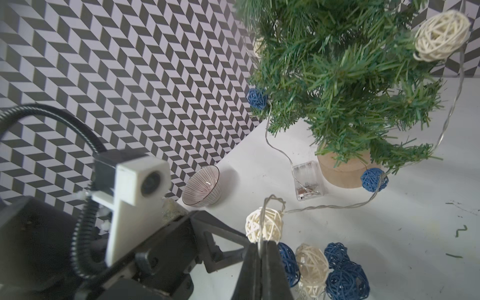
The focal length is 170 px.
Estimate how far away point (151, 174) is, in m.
0.129
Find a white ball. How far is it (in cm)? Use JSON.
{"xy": [440, 35], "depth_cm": 12.7}
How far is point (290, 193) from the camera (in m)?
0.350
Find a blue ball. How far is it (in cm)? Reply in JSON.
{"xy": [257, 98], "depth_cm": 23.5}
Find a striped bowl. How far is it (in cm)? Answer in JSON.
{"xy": [199, 191], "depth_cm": 46.5}
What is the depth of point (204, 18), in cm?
46.0
